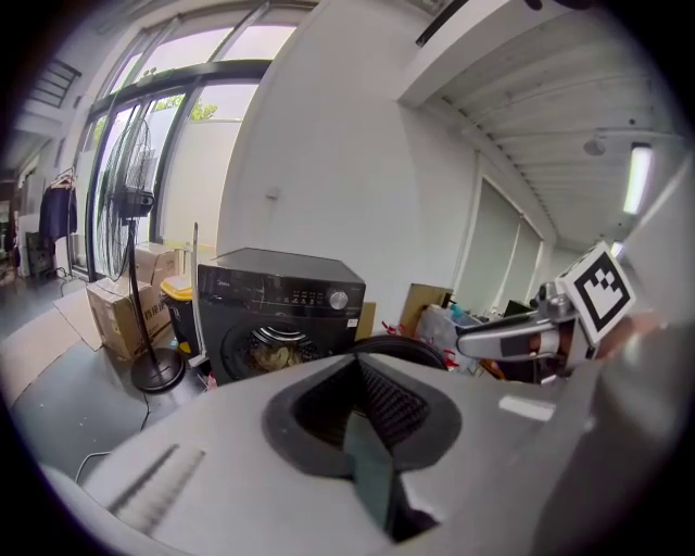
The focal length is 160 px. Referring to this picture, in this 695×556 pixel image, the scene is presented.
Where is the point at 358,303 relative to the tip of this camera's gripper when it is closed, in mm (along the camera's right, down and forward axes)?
(21, 42, 482)

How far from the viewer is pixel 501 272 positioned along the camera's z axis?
2.266 metres

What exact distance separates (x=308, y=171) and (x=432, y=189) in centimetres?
111.9

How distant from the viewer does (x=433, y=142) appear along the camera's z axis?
1.215 m

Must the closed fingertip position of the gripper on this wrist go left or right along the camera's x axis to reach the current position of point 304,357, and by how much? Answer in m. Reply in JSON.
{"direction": "left", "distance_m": 0.282}

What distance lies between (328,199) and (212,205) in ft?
3.423

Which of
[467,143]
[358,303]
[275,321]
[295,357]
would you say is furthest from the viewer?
[467,143]

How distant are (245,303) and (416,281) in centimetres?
146.6

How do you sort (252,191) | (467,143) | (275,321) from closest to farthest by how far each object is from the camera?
(275,321), (252,191), (467,143)

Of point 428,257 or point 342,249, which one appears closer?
point 342,249

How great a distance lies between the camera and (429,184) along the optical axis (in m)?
1.320

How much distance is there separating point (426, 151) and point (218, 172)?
6.154 feet

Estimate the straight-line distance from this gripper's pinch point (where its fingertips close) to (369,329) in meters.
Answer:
1.451

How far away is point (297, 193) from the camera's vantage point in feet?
3.529

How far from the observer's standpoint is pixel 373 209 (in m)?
1.248

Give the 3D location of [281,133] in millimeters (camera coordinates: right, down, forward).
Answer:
(-506, -1060, 914)

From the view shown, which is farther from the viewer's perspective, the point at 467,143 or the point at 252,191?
the point at 467,143

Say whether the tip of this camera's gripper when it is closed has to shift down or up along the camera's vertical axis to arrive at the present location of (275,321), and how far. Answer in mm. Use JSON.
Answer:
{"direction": "down", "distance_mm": 99}

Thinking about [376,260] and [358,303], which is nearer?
[358,303]

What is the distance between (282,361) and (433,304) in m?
1.481

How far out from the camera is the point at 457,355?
1.230m

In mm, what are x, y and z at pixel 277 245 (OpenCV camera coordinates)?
(-541, -232, 1134)

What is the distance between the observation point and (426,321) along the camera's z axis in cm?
151.9

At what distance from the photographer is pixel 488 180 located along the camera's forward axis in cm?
164.5

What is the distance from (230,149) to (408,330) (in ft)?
8.059

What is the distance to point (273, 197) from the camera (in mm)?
1038

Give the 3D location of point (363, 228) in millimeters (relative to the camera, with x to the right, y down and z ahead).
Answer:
(98, -390, 1270)
